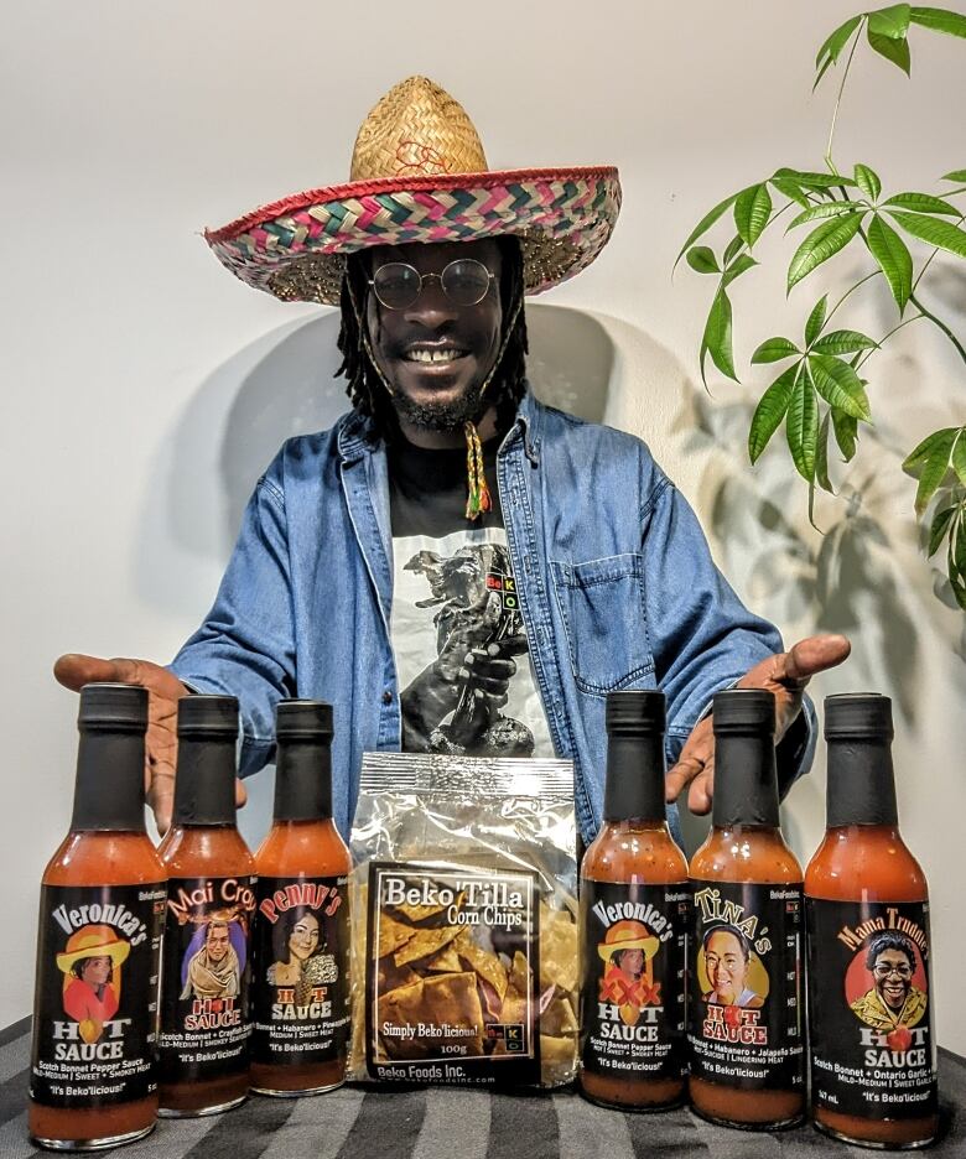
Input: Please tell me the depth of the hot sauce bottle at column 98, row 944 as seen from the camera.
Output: approx. 61.0 centimetres
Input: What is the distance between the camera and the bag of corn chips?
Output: approx. 66.3 centimetres
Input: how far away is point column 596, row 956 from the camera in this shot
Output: approx. 63.9 centimetres
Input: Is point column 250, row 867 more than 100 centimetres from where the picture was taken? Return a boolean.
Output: false
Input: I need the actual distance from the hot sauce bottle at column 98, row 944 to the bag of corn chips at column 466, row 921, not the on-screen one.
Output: approx. 14.9 centimetres
